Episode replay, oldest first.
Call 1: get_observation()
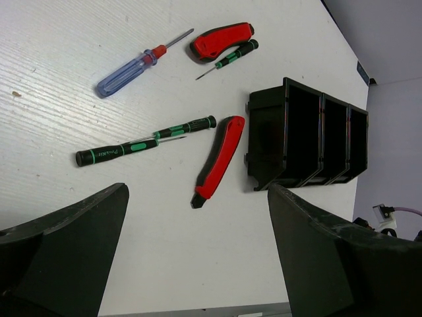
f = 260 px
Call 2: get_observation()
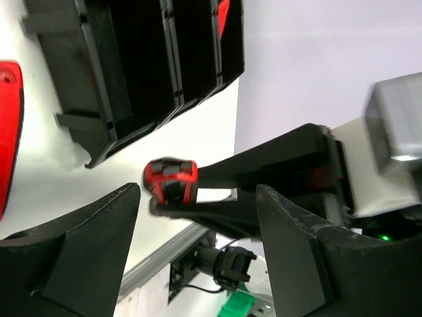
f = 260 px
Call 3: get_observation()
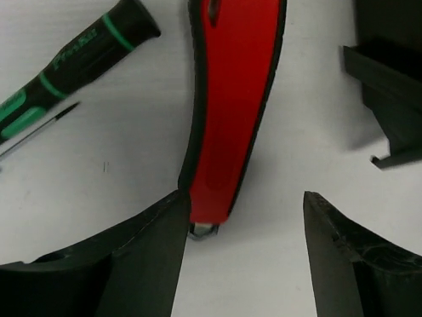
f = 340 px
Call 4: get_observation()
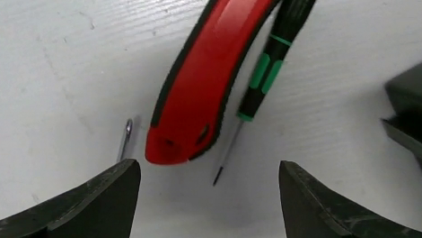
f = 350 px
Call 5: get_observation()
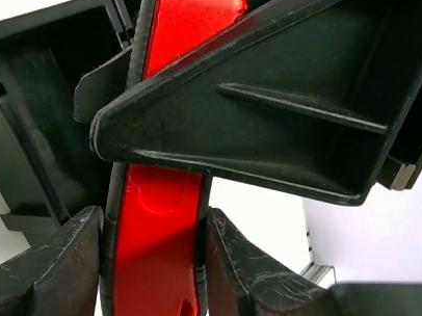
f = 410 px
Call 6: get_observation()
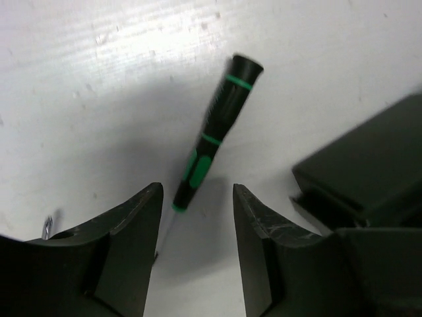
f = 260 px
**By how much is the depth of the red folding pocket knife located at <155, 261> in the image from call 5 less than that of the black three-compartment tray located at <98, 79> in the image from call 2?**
8.8 cm

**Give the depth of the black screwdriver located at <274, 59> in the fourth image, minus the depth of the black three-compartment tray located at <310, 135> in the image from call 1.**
-28.4 cm

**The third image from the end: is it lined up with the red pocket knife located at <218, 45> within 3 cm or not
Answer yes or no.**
Yes

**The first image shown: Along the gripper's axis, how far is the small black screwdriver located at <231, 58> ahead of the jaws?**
Approximately 30.6 cm

